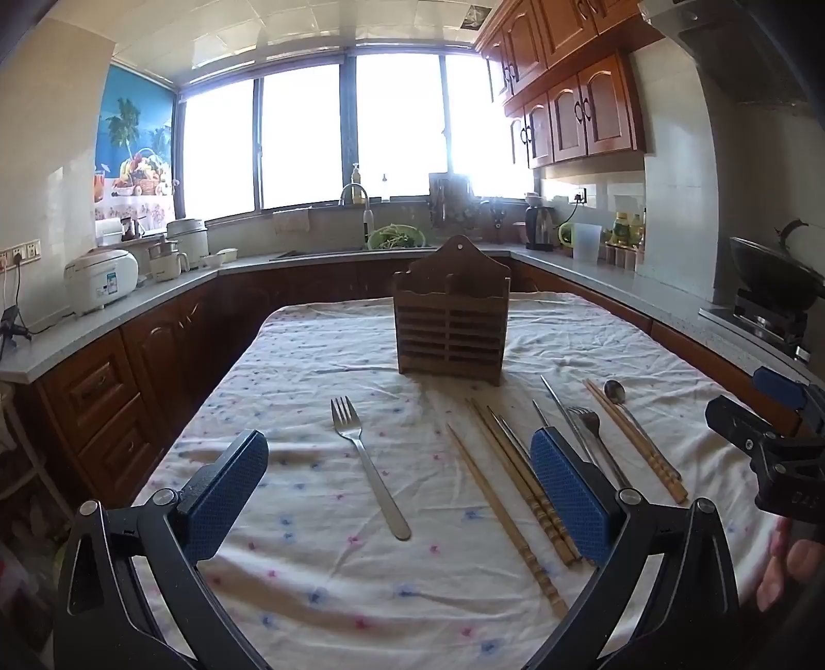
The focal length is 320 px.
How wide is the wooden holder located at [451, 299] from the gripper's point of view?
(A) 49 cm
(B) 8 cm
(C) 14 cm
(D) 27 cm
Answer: C
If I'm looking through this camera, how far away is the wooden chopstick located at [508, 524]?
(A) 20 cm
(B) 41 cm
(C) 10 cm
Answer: A
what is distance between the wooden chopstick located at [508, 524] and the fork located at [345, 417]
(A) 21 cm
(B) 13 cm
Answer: A
